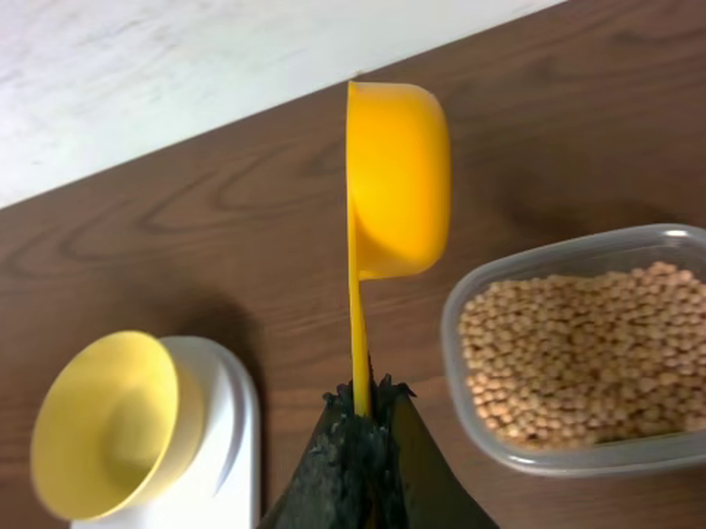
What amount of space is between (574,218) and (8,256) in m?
0.619

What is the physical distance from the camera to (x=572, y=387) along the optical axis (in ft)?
0.824

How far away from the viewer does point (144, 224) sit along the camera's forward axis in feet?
1.682

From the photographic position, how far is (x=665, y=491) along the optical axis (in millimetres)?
265

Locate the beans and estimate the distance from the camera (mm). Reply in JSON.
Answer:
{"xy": [600, 353], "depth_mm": 262}

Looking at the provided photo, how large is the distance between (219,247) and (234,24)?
0.691ft

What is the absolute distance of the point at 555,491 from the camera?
28.2 cm

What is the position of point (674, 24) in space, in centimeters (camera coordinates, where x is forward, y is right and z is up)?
(40.7, 27.7, 20.8)

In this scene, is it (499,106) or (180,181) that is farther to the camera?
(180,181)

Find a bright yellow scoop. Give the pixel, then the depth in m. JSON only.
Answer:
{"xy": [394, 162], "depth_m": 0.114}

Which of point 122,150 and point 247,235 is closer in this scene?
point 247,235

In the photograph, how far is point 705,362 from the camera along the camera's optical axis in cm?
25.0

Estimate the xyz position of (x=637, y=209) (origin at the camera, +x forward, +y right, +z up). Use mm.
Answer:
(342, 206, 40)

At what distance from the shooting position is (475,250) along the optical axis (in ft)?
1.214

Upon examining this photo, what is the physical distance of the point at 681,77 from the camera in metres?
0.381

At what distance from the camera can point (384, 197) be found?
11.4cm

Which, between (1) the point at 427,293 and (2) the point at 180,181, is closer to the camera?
(1) the point at 427,293

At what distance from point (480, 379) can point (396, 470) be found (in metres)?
0.205

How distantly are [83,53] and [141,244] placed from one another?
0.191m
